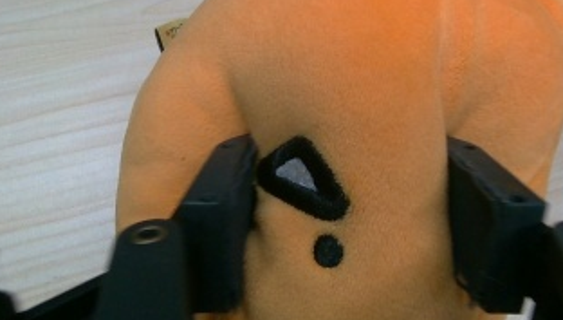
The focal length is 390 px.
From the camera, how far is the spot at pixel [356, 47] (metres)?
0.080 metres.
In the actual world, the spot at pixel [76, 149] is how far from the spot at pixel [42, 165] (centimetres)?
1.5 centimetres.
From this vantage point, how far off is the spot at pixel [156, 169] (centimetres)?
9.6 centimetres.
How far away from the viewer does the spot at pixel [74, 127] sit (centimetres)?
18.5 centimetres.
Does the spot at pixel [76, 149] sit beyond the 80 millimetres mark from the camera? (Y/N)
Y.
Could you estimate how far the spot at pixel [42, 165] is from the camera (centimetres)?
17.8 centimetres.
